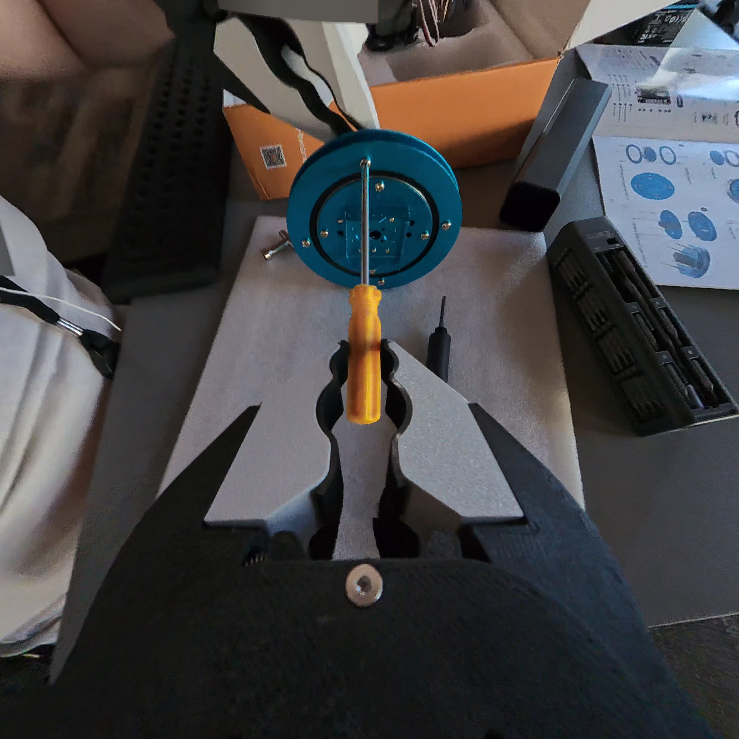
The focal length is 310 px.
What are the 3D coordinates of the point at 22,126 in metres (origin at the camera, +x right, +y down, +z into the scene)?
(-1.883, -1.319, 1.685)

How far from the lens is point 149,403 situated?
0.784ft

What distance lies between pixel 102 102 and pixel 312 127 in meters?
2.53

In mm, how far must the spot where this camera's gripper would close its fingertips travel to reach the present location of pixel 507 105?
295

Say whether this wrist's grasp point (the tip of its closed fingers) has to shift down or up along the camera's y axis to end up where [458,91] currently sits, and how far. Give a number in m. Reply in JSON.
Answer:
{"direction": "up", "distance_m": 0.226}

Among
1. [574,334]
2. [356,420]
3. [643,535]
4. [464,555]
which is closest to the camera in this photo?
[464,555]

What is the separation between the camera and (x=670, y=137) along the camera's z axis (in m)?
0.34

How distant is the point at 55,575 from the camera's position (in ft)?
0.76

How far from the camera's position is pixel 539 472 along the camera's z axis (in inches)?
2.90

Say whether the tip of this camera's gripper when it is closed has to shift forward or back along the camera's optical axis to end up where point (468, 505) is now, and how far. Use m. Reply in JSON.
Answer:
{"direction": "back", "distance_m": 0.087}

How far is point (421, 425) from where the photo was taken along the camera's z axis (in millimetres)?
87

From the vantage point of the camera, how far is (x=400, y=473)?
0.07m

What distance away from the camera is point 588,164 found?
33.2 centimetres

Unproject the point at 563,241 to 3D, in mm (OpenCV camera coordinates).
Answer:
(161, -106, 257)

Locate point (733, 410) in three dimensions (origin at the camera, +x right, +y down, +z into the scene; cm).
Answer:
(21.8, 2.4, 18.6)

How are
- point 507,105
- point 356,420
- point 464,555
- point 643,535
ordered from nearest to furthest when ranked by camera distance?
point 464,555, point 356,420, point 643,535, point 507,105

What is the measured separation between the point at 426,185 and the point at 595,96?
0.27m

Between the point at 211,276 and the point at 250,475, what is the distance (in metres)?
0.26

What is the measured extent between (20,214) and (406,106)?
0.34 m

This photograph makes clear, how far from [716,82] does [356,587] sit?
0.62 meters

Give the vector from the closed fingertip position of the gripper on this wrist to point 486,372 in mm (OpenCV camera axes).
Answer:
(92, 16, 85)

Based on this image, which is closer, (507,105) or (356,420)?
(356,420)

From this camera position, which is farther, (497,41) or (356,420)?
(497,41)

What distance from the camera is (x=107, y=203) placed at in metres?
1.40

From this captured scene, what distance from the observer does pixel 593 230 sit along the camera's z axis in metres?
0.24

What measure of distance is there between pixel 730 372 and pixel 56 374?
50.6 cm

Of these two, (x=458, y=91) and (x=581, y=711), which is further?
(x=458, y=91)
